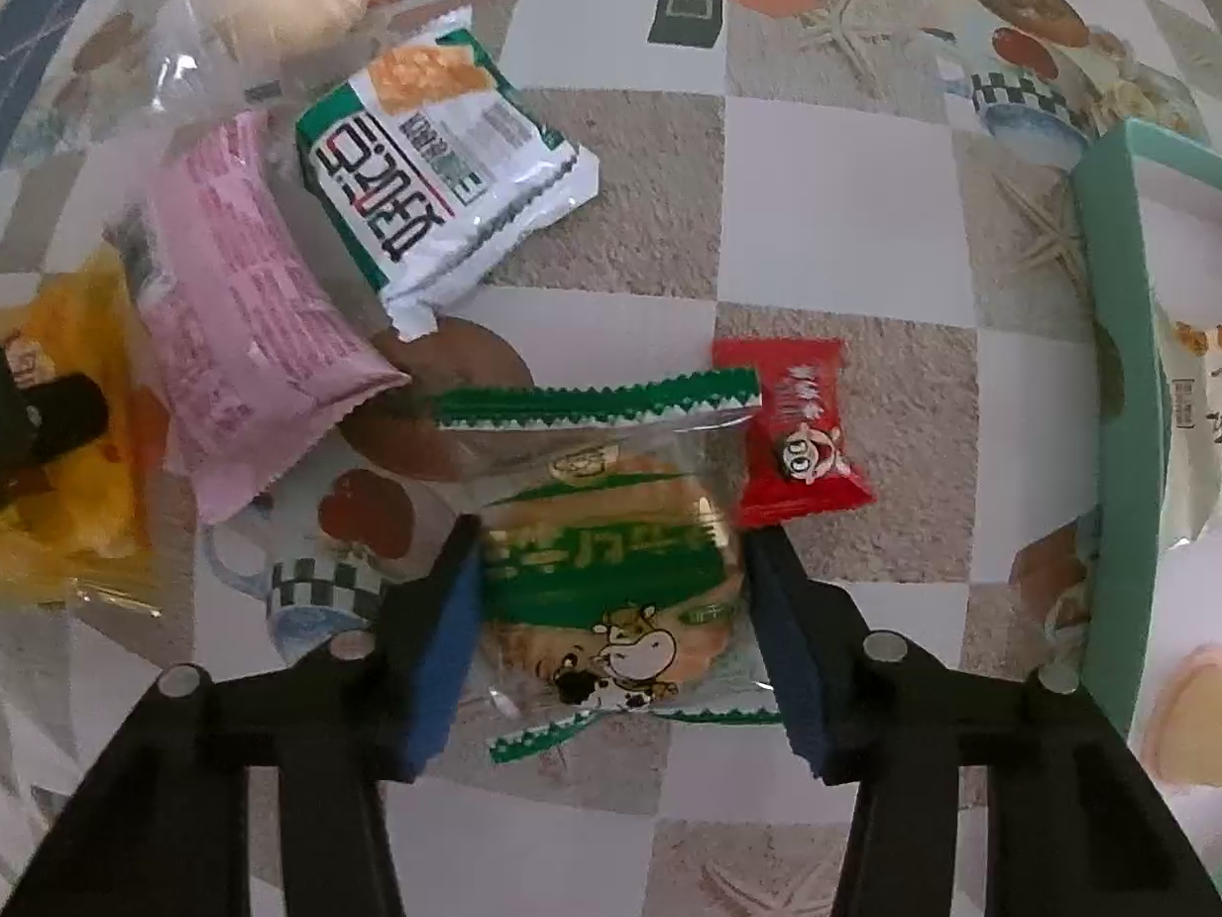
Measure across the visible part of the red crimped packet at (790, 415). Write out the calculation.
Actual size ≈ 3.6 cm
Opposite edges: (778, 338), (806, 514)
Apparent size = √((806 − 778)² + (514 − 338)²) = 178 px
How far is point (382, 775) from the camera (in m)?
0.061
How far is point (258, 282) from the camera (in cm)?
11.2
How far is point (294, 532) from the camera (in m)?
0.132
